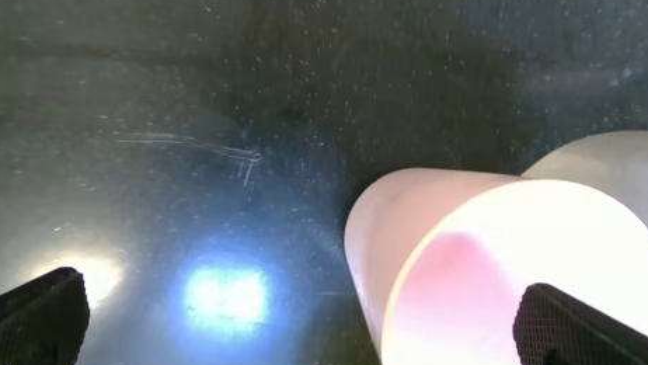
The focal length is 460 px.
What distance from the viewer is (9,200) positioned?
15.6cm

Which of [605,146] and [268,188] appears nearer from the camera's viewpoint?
[268,188]

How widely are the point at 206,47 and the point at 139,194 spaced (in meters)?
0.062

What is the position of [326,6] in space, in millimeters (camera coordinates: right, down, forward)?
(1, -69, 177)

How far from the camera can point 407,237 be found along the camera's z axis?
12.7 centimetres

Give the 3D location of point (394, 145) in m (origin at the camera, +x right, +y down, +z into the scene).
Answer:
(0.029, -0.016, 0.193)

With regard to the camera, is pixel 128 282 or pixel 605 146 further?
pixel 605 146

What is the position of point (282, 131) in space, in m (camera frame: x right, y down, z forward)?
(-0.017, -0.020, 0.180)

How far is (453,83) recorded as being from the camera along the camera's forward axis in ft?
0.646

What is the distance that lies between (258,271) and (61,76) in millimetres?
106

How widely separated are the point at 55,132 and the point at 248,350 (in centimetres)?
11.5

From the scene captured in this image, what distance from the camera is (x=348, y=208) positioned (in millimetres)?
192

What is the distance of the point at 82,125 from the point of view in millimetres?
159

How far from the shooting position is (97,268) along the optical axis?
0.168 m

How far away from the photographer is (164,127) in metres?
0.167

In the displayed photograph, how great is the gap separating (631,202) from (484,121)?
9.0 centimetres

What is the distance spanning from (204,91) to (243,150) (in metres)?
0.027

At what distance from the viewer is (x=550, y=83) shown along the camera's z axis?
0.210 meters

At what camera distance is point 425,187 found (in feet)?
0.489

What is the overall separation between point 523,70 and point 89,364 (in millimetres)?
218

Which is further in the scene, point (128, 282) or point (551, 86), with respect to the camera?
point (551, 86)
